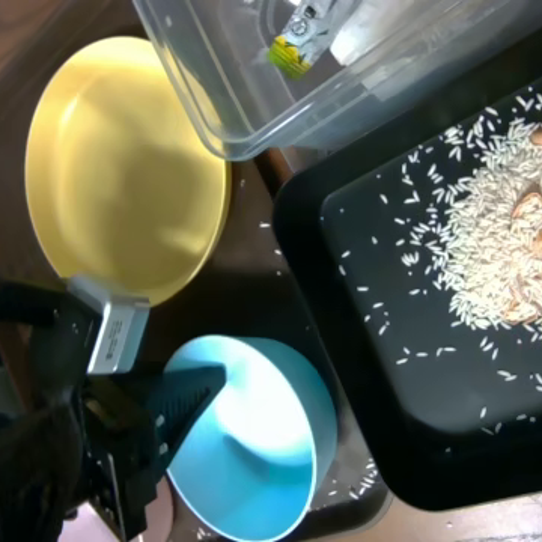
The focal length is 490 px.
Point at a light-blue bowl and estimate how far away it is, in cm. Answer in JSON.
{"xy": [252, 461], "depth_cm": 31.9}
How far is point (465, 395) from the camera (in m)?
0.267
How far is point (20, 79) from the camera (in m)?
0.385
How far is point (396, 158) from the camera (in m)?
0.269
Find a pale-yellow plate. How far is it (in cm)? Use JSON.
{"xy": [128, 182], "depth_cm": 34.9}
